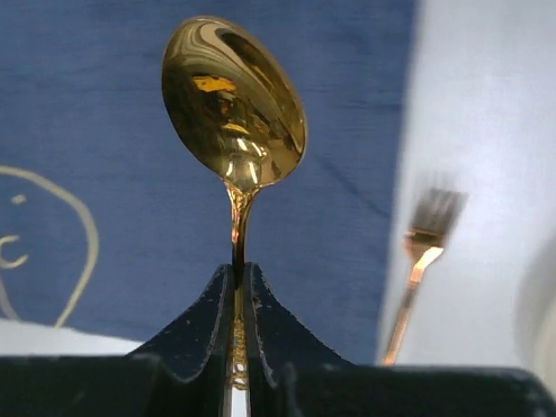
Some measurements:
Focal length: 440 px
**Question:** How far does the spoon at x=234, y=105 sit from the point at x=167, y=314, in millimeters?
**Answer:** 264 mm.

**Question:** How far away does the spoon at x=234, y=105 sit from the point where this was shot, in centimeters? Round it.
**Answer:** 12 cm.

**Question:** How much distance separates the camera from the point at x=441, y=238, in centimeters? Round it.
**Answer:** 28 cm.

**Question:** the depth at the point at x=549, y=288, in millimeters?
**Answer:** 283 mm.

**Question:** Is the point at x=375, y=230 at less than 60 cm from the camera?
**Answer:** Yep.

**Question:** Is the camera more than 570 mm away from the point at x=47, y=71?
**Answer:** Nope.

